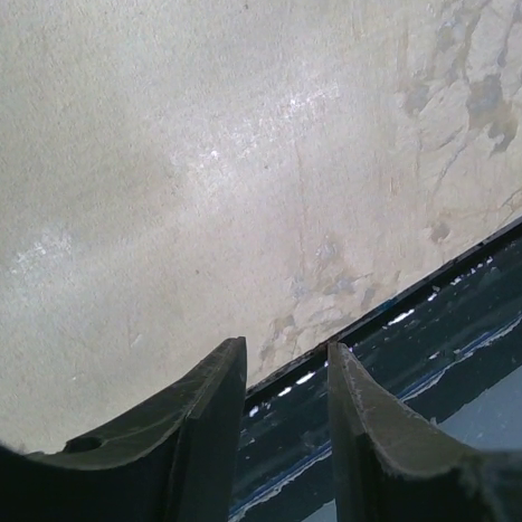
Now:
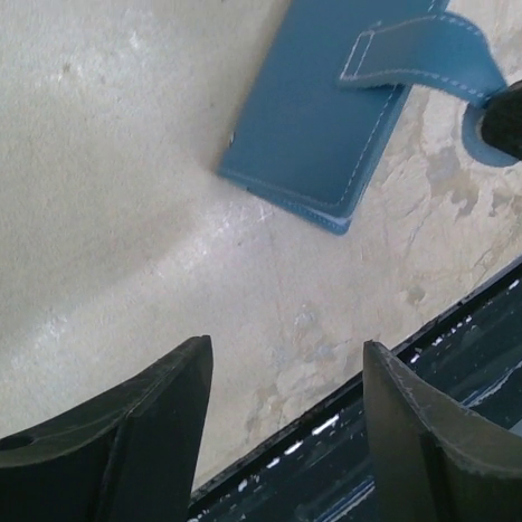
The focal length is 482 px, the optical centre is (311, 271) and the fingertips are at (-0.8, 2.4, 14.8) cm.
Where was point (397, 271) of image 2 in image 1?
[424, 206]
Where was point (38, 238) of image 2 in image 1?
[53, 147]
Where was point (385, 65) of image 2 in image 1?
out of view
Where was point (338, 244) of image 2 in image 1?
[367, 173]
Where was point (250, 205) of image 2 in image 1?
[281, 125]
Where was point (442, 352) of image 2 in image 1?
[459, 292]
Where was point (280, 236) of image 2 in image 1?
[308, 161]
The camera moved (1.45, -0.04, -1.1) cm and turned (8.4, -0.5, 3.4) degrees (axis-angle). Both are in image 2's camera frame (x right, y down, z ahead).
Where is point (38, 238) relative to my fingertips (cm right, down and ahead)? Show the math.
In image 1: (53, 147)
Lens distortion: small
With the camera's turn undone = (53, 147) rotated by (-8.4, 0.5, -3.4) degrees = (60, 235)
Shift in x = 60 - 38 = 22 px
Pixels from centre = 60 - 311 = -251 px
Depth = (focal length · move right - pixels from centre · move ahead) / shift = (482 · 1.45 - (-251) · (-1.1)) / 22 = (698.9 - 276.1) / 22 = 422.8 / 22 = 19.2 cm
Right of the camera = (x - centre x) · depth / focal length = (38 - 311) · 19.2 / 482 = -10.9 cm
Down from the camera = (y - centre y) · depth / focal length = (238 - 271) · 19.2 / 482 = -1.3 cm
From the fingertips = (right, down, depth) - fingertips = (-10.9, -1.3, 19.2) - (-0.8, 2.4, 14.8) = (-10.1, -3.7, 4.4) cm
Would closing now pinch that exact spot? no
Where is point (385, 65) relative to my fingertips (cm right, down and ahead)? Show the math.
In image 1: out of view, so can't triangulate
Depth by eye ≈ 14.1 cm
Right of the camera = (x - centre x) · depth / focal length = (385 - 311) · 14.1 / 482 = 2.2 cm
Down from the camera = (y - centre y) · depth / focal length = (65 - 271) · 14.1 / 482 = -6.0 cm
From the fingertips = (right, down, depth) - fingertips = (2.2, -6.0, 14.1) - (-0.8, 2.4, 14.8) = (3.0, -8.4, -0.7) cm
Would closing now pinch that exact spot? no
